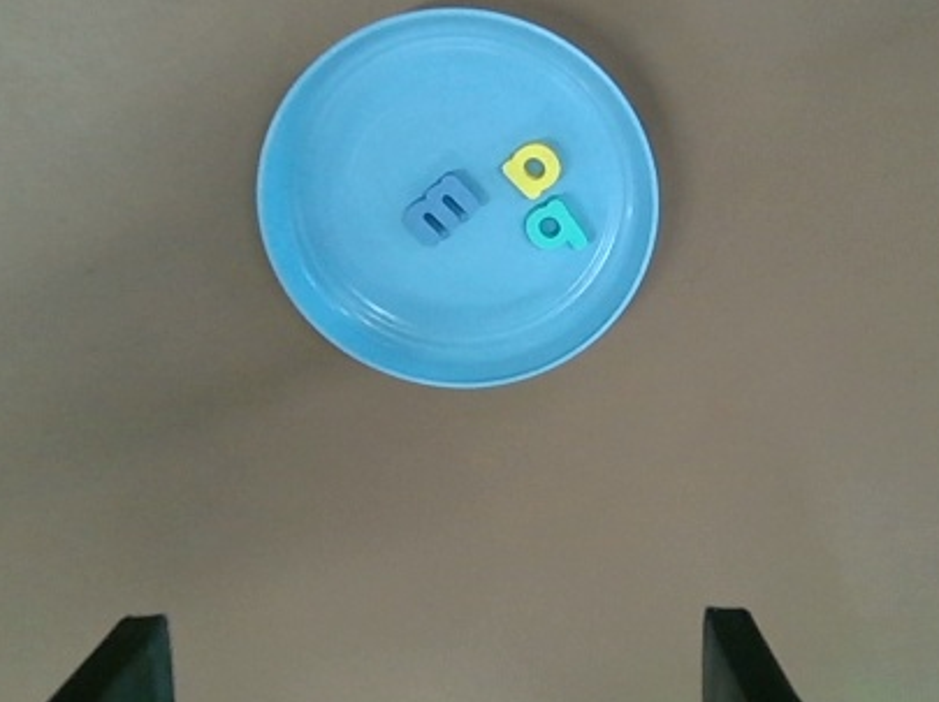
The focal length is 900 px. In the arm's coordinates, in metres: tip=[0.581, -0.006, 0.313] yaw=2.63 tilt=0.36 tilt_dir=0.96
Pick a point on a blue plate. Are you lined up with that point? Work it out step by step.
Blue plate: pixel (355, 279)
Spot straight below the gripper: (498, 138)
Gap right in the picture: about -0.076 m
Gap up in the picture: about -0.075 m
Picture right, in the arm's axes = (cos(yaw), sin(yaw)) = (cos(2.63), sin(2.63)) = (-0.872, 0.490)
Picture up, in the arm's axes = (-sin(yaw), cos(yaw)) = (-0.490, -0.872)
Move = gap right * picture right + gap up * picture up = -0.076 * (-0.872, 0.490) + (-0.075) * (-0.490, -0.872) = (0.103, 0.028) m
Goal = tip + move = (0.581, -0.006) + (0.103, 0.028) = (0.684, 0.022) m
Length of the move = sqrt(0.103^2 + 0.028^2) = 0.107 m
Lined up (within 0.02 m)? 0.107 >= 0.02, so no
